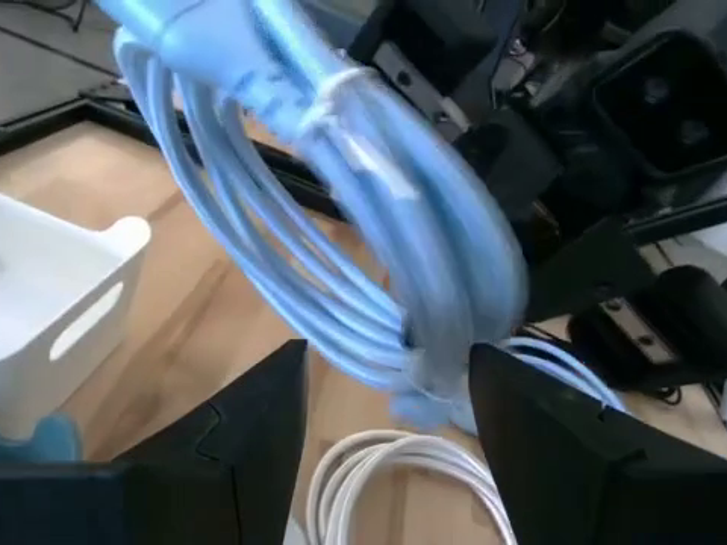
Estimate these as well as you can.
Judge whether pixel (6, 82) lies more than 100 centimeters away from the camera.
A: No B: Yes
B

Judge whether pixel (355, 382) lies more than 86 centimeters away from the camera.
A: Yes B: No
B

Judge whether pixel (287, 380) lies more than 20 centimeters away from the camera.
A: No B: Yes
A

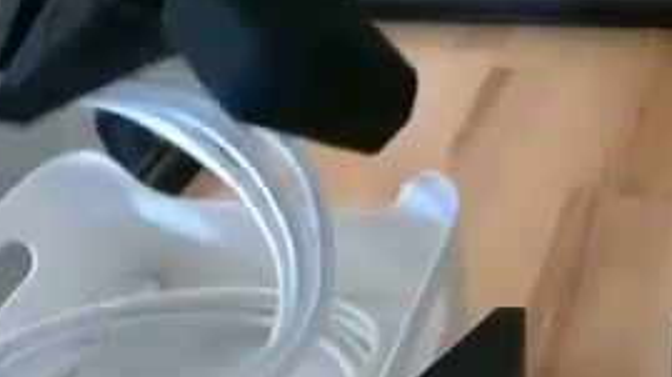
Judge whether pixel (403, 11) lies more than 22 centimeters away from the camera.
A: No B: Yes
B

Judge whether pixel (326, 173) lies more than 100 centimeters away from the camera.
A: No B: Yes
A

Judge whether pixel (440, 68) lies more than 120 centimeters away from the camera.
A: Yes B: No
B

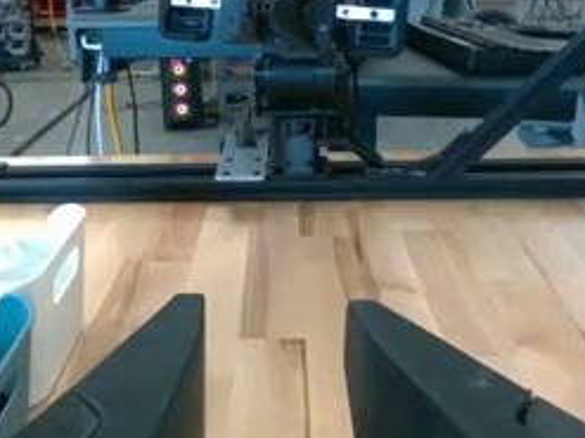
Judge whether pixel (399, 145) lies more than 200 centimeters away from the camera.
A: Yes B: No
B

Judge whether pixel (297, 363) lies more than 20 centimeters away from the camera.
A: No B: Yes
B

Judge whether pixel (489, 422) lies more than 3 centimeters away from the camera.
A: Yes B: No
A

